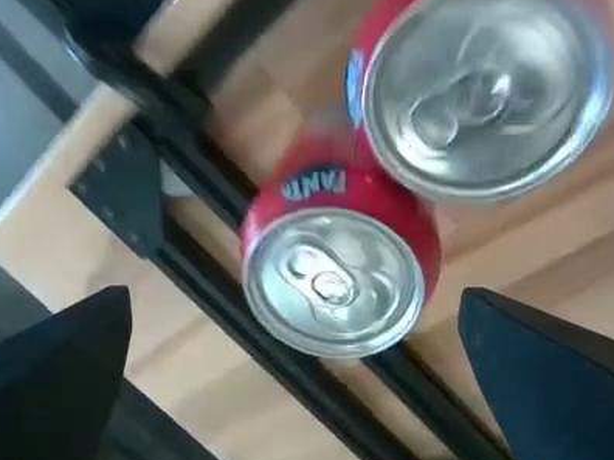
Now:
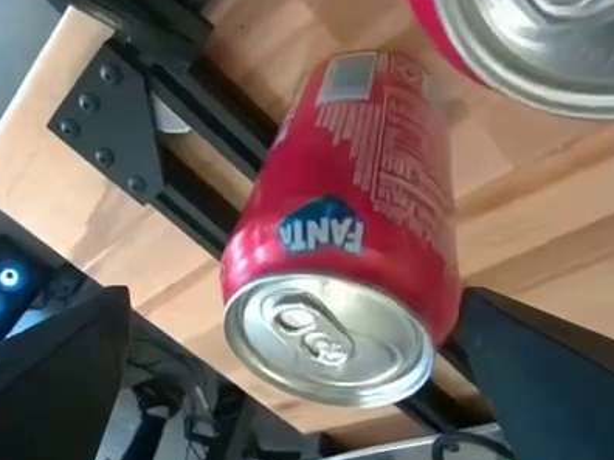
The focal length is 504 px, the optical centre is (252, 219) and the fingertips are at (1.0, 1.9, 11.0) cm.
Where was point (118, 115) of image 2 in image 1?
[130, 177]
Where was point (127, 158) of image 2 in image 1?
[133, 216]
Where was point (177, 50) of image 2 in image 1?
[184, 123]
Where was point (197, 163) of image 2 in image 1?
[192, 225]
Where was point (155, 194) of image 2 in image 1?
[155, 248]
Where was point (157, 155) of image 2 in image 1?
[159, 213]
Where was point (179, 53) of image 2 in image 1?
[185, 126]
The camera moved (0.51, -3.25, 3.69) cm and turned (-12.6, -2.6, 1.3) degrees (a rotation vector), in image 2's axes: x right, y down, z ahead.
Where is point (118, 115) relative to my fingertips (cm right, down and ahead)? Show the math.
Match in image 1: (130, 177)
Lens distortion: small
Without the rotation = (130, 177) rotated by (12.6, 2.6, -1.3) degrees = (147, 65)
Shift in y = 65 − 115 = -50 px
Pixels from centre = 65 − 219 = -154 px
Depth = (focal length × move down − pixels from centre × move ahead) ÷ shift = (504 × (-3.25) − (-154) × 3.69) ÷ (-50) = (-1638 − (-568.26)) ÷ (-50) = -1069.74 ÷ (-50) = 21.4 cm
Right of the camera = (x − centre x) × depth ÷ focal length = (118 − 252) × 21.4 ÷ 504 = -5.7 cm
Down from the camera = (y − centre y) × depth ÷ focal length = (115 − 219) × 21.4 ÷ 504 = -4.4 cm
From the fingertips = (right, down, depth) − fingertips = (-5.7, -4.4, 21.4) − (1.0, 1.9, 11.0) = (-6.7, -6.3, 10.4) cm
If I closed now, would that point be between the fingertips? no
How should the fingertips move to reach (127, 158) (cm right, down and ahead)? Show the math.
Match in image 1: (133, 216)
Lens distortion: small
Without the rotation = (133, 216) rotated by (12.6, 2.6, -1.3) degrees = (153, 106)
Shift in y = 106 − 158 = -52 px
Pixels from centre = 106 − 219 = -113 px
Depth = (focal length × move down − pixels from centre × move ahead) ÷ shift = (504 × (-3.25) − (-113) × 3.69) ÷ (-52) = (-1638 − (-416.97)) ÷ (-52) = -1221.03 ÷ (-52) = 23.5 cm
Right of the camera = (x − centre x) × depth ÷ focal length = (127 − 252) × 23.5 ÷ 504 = -5.8 cm
Down from the camera = (y − centre y) × depth ÷ focal length = (158 − 219) × 23.5 ÷ 504 = -2.8 cm
From the fingertips = (right, down, depth) − fingertips = (-5.8, -2.8, 23.5) − (1.0, 1.9, 11.0) = (-6.8, -4.7, 12.5) cm
If I closed now, would that point be between the fingertips? no
